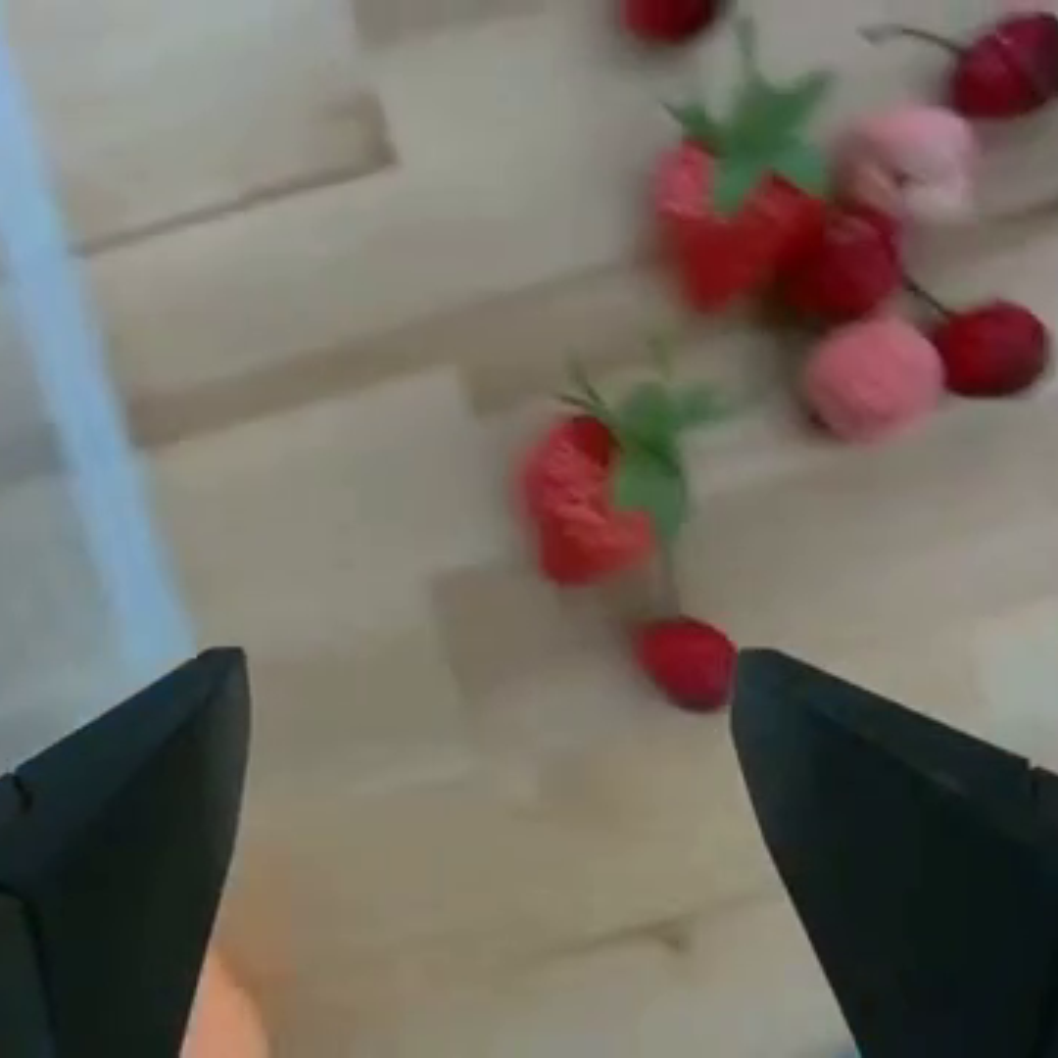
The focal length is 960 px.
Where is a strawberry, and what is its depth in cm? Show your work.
Position in the image: (742, 174)
Opposite edges: (685, 134), (813, 233)
Span in pixels = √((813 - 685)² + (233 - 134)²) = 162 px
Physical span ≈ 3.2 cm
Depth = focal length · physical span / span in pixels = 960 · 3.2 / 162 = 19.0 cm
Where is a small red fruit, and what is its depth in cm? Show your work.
Position in the image: (839, 283)
Opposite edges: (792, 263), (900, 263)
Span in pixels = 900 - 792 = 108 px
Physical span ≈ 2.2 cm
Depth = focal length · physical span / span in pixels = 960 · 2.2 / 108 = 19.6 cm
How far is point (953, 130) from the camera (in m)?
0.188
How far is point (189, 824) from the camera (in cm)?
8.3
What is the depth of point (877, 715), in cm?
8.7
